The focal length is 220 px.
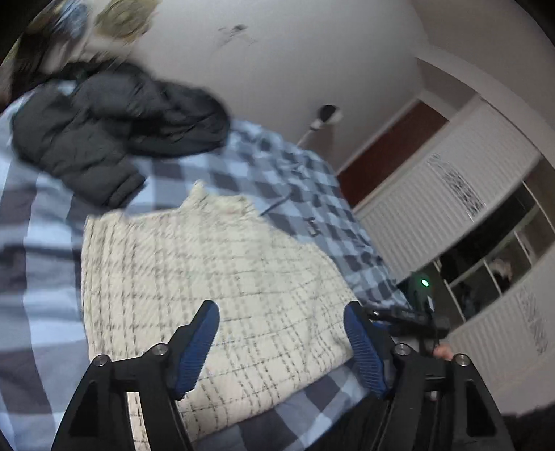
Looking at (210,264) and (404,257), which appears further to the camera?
(404,257)

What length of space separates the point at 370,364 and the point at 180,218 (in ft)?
1.037

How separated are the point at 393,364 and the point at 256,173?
641 millimetres

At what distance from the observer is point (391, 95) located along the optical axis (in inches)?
79.29

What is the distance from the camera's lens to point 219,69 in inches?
55.42

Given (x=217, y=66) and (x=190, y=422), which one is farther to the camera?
(x=217, y=66)

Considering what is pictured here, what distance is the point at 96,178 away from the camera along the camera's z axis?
245mm

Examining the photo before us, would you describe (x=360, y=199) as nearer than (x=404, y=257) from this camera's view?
No

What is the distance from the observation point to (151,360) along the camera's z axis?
60 millimetres

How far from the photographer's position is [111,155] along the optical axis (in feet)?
0.924

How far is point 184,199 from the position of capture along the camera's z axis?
38.9 centimetres

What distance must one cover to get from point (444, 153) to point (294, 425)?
85.93 inches

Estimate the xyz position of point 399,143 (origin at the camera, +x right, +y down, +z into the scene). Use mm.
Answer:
(1386, -970, 2165)

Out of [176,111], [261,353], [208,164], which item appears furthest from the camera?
[208,164]

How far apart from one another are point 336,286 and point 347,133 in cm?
231.6

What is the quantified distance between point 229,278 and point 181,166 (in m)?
0.282

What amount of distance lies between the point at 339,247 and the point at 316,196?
24.0 centimetres

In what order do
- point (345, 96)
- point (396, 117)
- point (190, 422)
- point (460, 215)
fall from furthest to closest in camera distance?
1. point (396, 117)
2. point (345, 96)
3. point (460, 215)
4. point (190, 422)

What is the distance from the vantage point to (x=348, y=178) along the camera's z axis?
259.4cm

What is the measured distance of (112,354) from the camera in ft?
0.483

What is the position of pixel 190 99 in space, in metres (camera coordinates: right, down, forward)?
(-0.221, -0.325, 0.473)

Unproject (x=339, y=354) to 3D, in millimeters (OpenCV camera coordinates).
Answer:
(111, 229, 341)

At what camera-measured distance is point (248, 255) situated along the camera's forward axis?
377 millimetres
